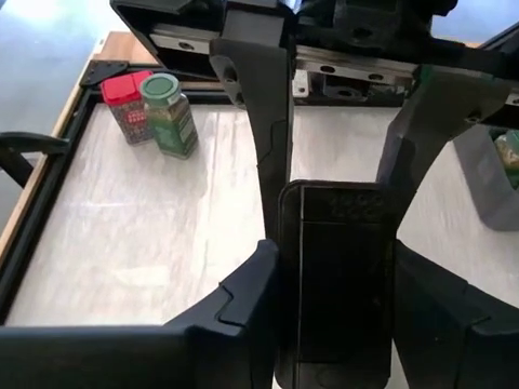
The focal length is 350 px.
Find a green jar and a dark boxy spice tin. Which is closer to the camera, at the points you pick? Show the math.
Green jar: pixel (155, 106), depth ≈ 40.2 cm
Dark boxy spice tin: pixel (335, 277), depth ≈ 9.0 cm
Depths: 9.0 < 40.2
Closer to the camera: dark boxy spice tin
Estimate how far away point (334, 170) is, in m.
0.489
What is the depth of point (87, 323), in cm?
37.0
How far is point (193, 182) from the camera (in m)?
0.465
